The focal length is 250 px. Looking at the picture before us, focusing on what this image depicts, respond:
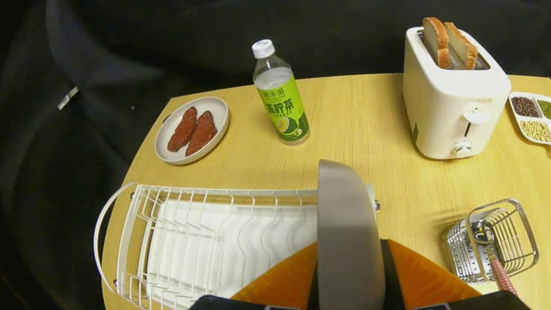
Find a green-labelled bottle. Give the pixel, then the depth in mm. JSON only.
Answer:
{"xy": [281, 93], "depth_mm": 362}

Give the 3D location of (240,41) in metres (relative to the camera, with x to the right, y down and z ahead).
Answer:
(-0.111, -0.321, 0.572)

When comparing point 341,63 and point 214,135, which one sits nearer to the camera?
point 214,135

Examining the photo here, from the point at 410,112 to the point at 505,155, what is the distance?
0.649ft

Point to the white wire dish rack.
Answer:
(199, 242)

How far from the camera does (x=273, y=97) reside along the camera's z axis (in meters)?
0.367

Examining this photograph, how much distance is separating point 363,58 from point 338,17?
0.476 feet

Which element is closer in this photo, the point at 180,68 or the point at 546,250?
the point at 546,250

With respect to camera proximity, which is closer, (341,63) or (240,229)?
(240,229)

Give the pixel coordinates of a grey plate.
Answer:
(347, 242)

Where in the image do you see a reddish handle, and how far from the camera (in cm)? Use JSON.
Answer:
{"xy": [501, 271], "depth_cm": 12.9}

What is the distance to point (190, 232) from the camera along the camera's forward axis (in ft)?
1.319

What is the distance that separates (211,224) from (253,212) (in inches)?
3.24

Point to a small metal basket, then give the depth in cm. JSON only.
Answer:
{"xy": [494, 240], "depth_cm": 21.1}

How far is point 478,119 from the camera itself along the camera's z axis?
22.7 cm

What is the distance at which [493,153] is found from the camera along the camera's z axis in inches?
11.87

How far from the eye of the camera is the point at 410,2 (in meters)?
0.404

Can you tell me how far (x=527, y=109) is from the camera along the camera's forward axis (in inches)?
11.79

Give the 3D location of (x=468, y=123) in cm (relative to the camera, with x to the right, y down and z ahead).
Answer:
(24.4, -4.7, 24.6)

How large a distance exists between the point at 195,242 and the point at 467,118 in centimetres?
45.8

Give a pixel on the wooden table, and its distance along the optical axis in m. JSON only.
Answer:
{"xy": [366, 128], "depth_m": 0.429}

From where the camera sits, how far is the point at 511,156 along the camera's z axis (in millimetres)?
284

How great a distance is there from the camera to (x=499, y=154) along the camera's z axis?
29.6 cm
